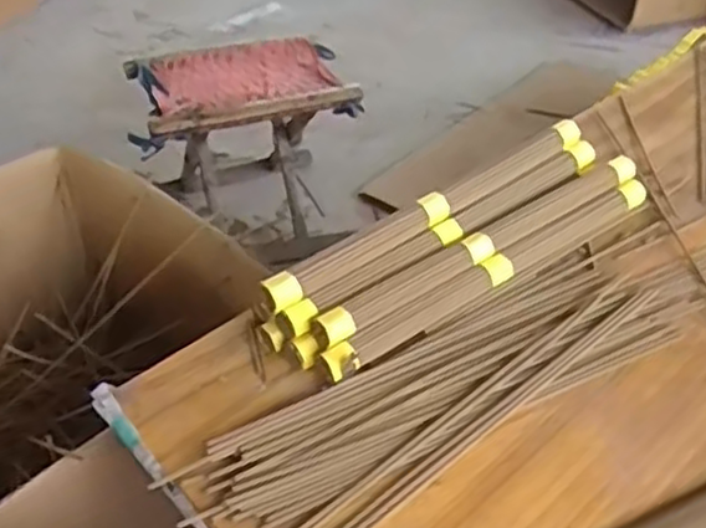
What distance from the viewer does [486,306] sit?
0.617 m

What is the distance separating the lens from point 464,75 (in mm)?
1911

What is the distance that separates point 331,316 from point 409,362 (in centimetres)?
6.2

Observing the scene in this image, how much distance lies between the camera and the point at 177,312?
0.789 m

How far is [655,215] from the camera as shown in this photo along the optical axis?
700 mm

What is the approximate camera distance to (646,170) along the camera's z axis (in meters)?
0.748

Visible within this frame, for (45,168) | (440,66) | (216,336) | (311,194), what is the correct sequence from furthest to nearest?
(440,66) → (311,194) → (45,168) → (216,336)

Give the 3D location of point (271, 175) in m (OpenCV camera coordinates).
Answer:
(-0.143, -0.155, 1.500)

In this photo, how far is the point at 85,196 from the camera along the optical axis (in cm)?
87.3

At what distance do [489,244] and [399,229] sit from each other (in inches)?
2.71

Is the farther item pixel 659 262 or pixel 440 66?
pixel 440 66

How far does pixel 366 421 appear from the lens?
54.3cm

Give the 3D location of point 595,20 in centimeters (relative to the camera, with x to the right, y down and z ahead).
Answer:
(57.8, -58.0, 202.4)

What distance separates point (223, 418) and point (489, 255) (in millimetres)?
228

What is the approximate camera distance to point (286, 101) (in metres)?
1.220

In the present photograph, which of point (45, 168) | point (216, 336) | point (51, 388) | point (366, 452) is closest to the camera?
point (366, 452)

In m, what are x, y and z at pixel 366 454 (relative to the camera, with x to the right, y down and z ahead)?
(0.008, 0.116, 0.526)

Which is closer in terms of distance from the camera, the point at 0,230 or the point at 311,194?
the point at 0,230

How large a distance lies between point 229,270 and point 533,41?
1344 mm

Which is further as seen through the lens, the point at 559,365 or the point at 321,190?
the point at 321,190

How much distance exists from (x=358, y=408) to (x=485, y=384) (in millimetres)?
85

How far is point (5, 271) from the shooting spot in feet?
2.945

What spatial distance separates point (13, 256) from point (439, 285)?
1.644 feet
